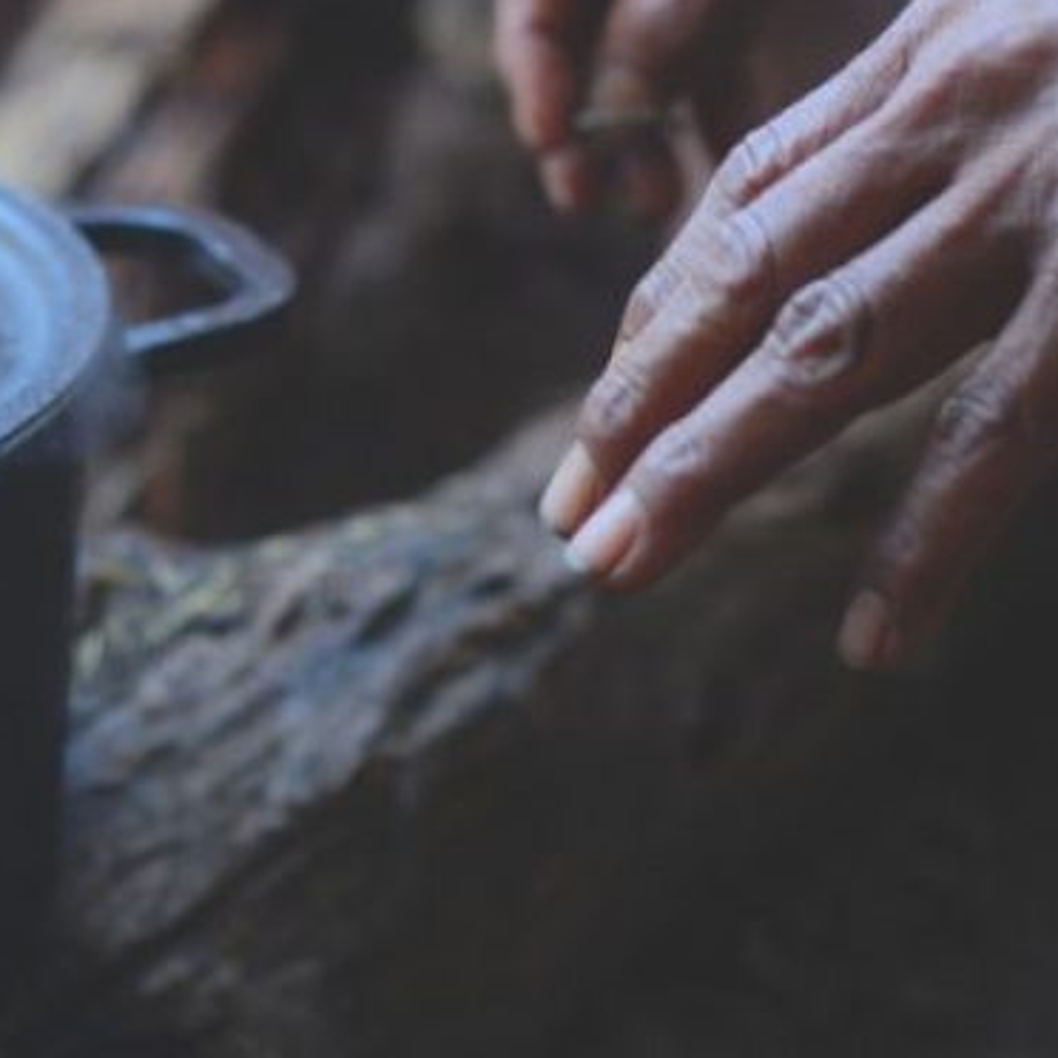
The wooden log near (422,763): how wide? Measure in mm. 131
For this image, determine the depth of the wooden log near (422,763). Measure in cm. 105.0
